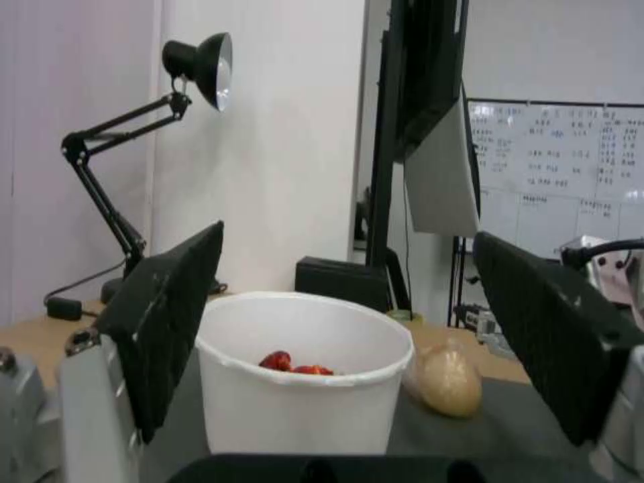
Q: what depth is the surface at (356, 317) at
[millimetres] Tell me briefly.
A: It's about 431mm away.
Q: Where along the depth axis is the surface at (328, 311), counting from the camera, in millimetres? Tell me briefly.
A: The depth is 448mm.
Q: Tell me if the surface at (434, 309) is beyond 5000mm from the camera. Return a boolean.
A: false
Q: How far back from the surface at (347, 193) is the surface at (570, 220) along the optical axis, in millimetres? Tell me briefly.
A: 1857mm behind.
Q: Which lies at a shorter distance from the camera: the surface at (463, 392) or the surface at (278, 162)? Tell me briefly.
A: the surface at (463, 392)
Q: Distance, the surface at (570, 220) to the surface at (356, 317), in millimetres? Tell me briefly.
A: About 3046mm, straight-line.
